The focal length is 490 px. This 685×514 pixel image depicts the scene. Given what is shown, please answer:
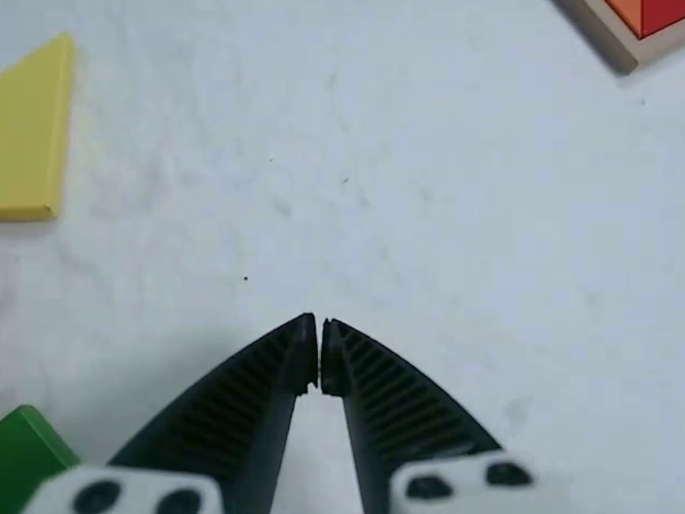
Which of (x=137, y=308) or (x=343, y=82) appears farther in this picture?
(x=343, y=82)

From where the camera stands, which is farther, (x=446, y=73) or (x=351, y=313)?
(x=446, y=73)

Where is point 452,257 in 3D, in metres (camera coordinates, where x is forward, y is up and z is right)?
(0.177, 0.000, 0.039)

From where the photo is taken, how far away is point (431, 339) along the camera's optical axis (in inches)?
6.57

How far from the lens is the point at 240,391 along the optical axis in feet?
0.32

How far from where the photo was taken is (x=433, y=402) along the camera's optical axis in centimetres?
9.6

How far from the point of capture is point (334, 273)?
0.17 m

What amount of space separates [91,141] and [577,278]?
179 mm

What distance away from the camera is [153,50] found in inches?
7.33

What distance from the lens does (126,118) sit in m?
0.18

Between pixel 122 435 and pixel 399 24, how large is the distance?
0.18 meters

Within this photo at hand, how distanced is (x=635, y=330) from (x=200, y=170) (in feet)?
0.54

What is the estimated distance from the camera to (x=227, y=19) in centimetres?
19.4

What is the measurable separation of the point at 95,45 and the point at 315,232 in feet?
0.35

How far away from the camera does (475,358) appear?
0.17 m

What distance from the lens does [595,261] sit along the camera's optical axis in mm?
183

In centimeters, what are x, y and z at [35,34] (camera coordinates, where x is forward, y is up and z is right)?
(18.2, 8.1, -11.2)

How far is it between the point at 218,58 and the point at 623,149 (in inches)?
6.48

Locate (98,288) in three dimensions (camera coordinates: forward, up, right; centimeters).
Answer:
(15.8, -1.0, -7.7)

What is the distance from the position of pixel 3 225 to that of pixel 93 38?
7.6 centimetres
